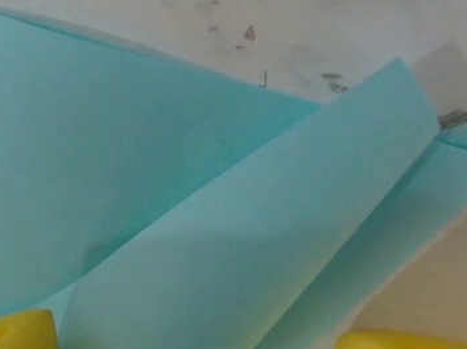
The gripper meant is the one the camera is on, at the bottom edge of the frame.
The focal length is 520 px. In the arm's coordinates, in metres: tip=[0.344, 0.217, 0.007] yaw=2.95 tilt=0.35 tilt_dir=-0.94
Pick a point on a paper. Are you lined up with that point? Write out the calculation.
Paper: pixel (199, 217)
Where the gripper would land: (207, 340)
Error right in the image ~ 0.001 m
Error up in the image ~ 0.027 m
Image right, in the arm's axes = (cos(yaw), sin(yaw)) = (cos(2.95), sin(2.95)) = (-0.982, 0.190)
Image up, in the arm's axes = (-sin(yaw), cos(yaw)) = (-0.190, -0.982)
Move = error right * image right + error up * image up = 0.001 * (-0.982, 0.190) + 0.027 * (-0.190, -0.982) = (-0.006, -0.026) m
Target = tip + move = (0.344, 0.217) + (-0.006, -0.026) = (0.338, 0.191) m
Distance to move = sqrt((-0.006)**2 + (-0.026)**2) = 0.027 m
Lined up (within 0.02 m)? 0.027 >= 0.02, so no
